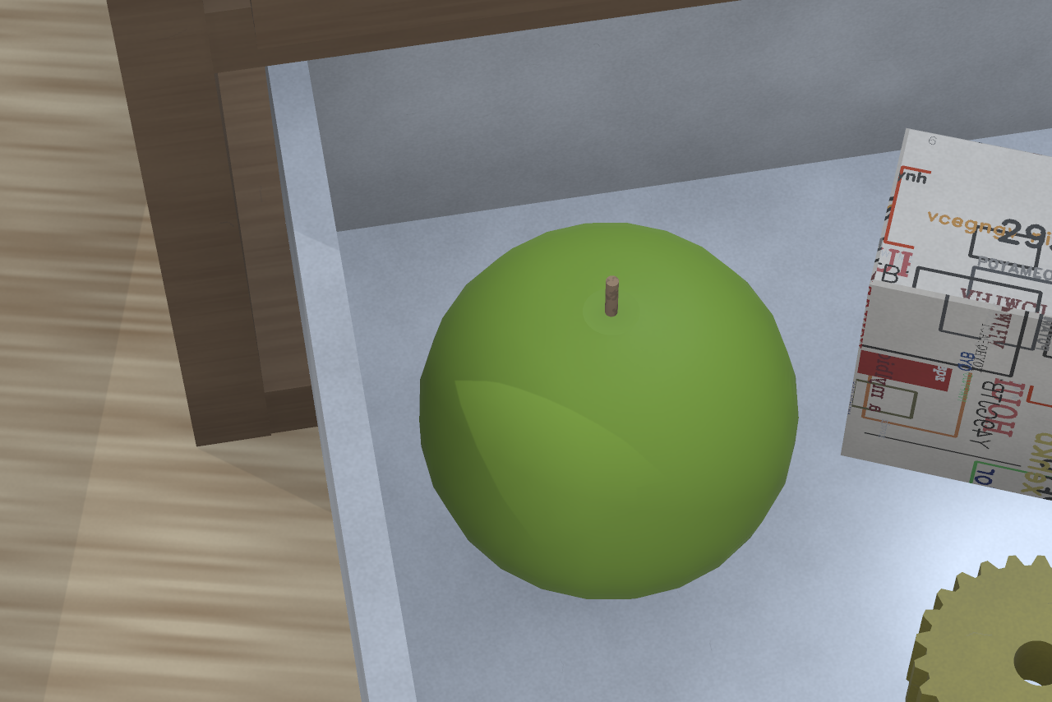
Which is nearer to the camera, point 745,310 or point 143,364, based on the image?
point 745,310

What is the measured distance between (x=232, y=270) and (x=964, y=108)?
0.18 m

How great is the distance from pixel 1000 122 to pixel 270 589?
202mm

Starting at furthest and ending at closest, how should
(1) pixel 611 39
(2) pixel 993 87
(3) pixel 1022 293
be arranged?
1. (2) pixel 993 87
2. (1) pixel 611 39
3. (3) pixel 1022 293

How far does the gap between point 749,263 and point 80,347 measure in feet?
0.51

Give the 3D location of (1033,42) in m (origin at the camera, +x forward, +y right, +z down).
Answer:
(0.615, 0.114, -0.070)

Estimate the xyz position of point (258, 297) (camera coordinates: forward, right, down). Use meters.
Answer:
(0.621, -0.061, -0.012)

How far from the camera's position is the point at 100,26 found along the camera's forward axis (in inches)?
27.14

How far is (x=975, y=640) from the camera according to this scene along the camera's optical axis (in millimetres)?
548

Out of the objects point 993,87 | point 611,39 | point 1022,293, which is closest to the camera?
point 1022,293

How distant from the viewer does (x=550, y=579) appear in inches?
21.30

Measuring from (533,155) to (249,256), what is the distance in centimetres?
7.0

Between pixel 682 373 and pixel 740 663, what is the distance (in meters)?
0.07

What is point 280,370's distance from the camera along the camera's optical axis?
0.61 m

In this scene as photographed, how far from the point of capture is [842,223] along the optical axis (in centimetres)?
62.7

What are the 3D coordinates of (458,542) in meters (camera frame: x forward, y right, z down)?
(0.581, -0.014, 0.041)

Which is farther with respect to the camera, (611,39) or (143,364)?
(143,364)

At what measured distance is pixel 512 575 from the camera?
0.58m

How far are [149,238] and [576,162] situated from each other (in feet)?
0.35

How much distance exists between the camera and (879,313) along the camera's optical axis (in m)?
0.55

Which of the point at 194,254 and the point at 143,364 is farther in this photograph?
the point at 143,364

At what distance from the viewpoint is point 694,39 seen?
593 mm

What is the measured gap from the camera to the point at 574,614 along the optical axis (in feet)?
1.87
